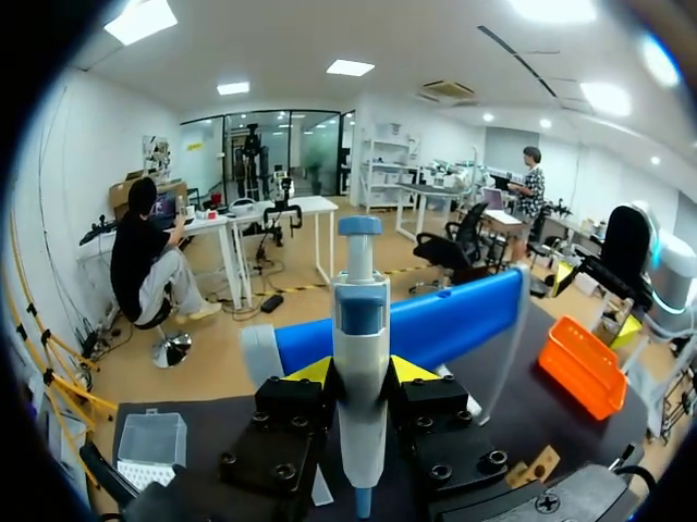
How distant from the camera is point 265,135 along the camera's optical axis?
4339 millimetres

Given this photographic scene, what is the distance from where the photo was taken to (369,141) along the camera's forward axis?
3.98m

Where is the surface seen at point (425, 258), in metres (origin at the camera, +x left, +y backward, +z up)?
(-0.502, -1.718, 0.103)

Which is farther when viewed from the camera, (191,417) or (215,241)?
(215,241)

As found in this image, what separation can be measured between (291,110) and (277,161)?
1312 millimetres

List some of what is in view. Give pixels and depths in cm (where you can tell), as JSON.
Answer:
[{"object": "clear tip box", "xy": [150, 446]}, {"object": "blue stand bar", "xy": [447, 322], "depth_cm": 17.8}]

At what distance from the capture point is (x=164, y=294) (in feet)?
3.37

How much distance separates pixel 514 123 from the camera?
3382mm

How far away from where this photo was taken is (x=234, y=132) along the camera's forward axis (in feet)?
13.17

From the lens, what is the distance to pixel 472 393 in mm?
360

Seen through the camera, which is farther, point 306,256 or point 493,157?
point 493,157

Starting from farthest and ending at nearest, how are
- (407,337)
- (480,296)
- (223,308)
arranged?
(223,308)
(480,296)
(407,337)

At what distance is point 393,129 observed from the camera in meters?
3.94

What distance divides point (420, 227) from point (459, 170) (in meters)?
0.94

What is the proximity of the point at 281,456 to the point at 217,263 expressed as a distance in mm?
2802

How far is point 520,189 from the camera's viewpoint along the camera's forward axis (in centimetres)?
194.3

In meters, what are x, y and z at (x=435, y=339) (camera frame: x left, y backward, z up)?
(-0.062, -0.177, -0.056)

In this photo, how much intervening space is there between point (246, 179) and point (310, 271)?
56.72 inches
